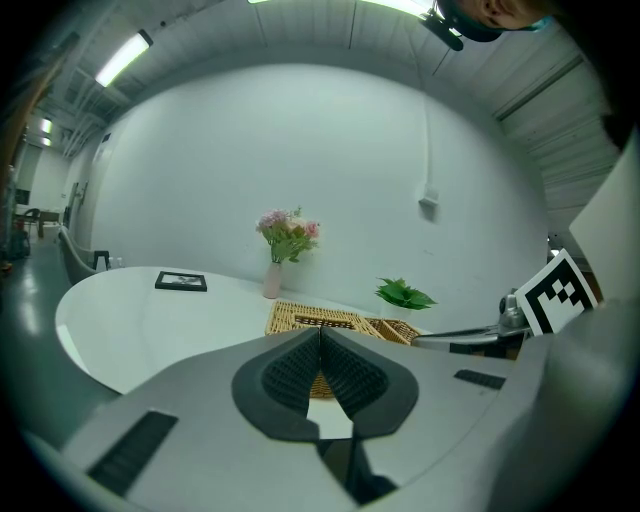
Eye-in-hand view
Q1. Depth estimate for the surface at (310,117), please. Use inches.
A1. It's roughly 24.6 in from the lens.

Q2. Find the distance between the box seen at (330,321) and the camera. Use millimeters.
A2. Maybe 260 mm.

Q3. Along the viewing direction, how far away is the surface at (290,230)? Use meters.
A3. 0.483 m.

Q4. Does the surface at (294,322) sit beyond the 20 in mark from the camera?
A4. No

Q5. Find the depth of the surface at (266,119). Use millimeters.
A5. Somewhere near 621 mm.

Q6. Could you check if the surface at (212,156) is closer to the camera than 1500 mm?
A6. Yes

